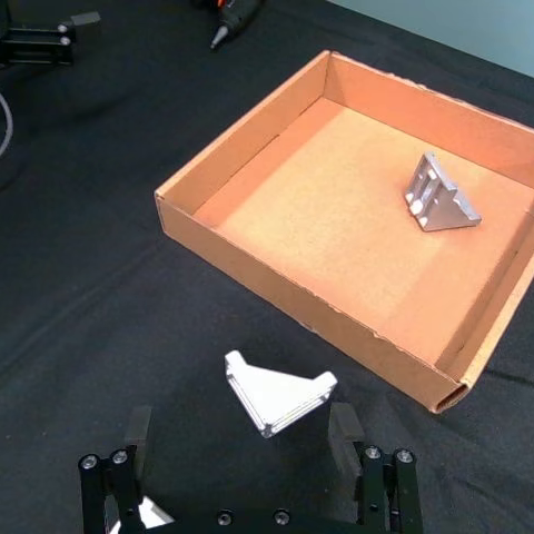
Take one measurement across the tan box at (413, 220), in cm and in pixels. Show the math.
Actual size ~ 20.3 cm
Endpoints: (251, 112), (523, 293)
Size in the image = sqrt((523 - 251)**2 + (293 - 112)**2) = 327 px
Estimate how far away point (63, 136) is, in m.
0.367
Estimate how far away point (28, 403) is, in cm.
24.3
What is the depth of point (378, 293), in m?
0.271
